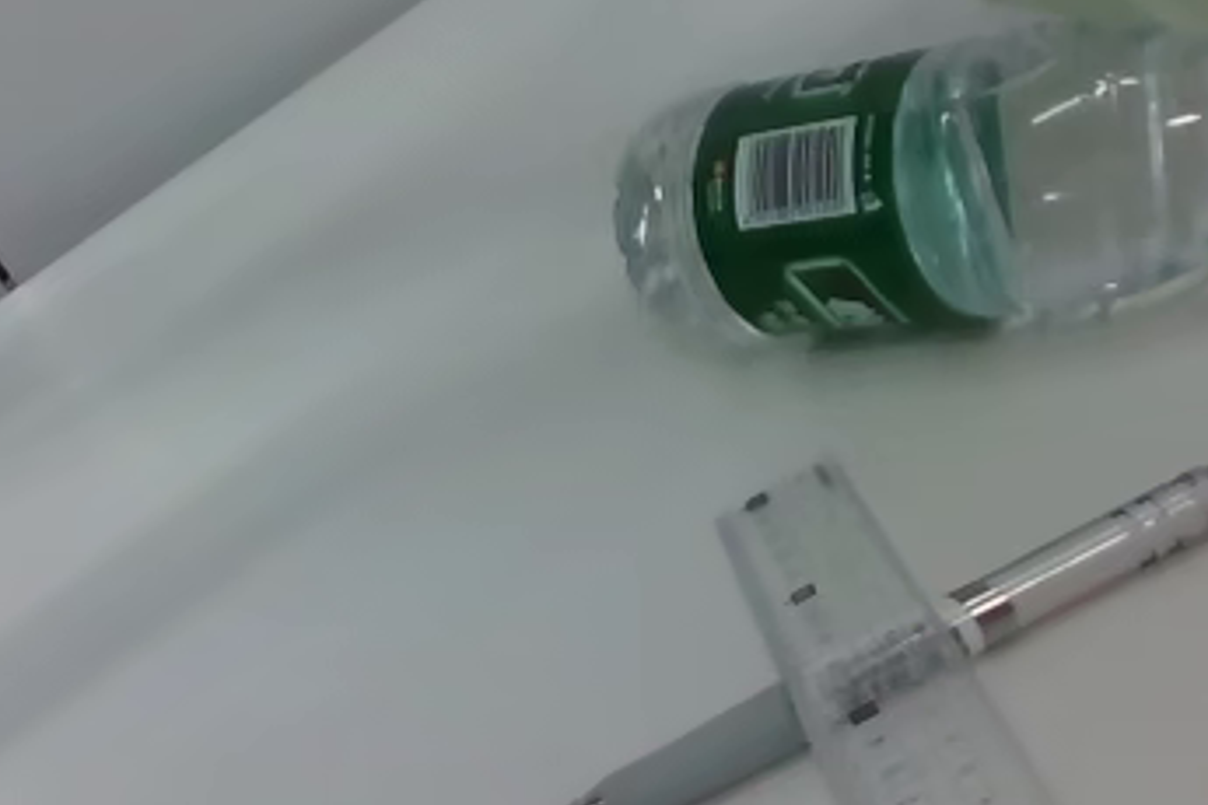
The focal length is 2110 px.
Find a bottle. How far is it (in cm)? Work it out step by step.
Location: (1052, 173)
Edges: (1005, 37), (1062, 321)
Apparent size = sqrt((1062 - 1005)^2 + (321 - 37)^2) = 290 px
Physical size: about 6.1 cm
Distance from the camera = focal length * physical size / apparent size = 2110 * 6.1 / 290 = 44.4 cm
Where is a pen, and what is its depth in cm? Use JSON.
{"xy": [1192, 512], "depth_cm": 37.1}
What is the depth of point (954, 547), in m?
0.408
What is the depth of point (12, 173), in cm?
86.6
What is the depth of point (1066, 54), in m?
0.434
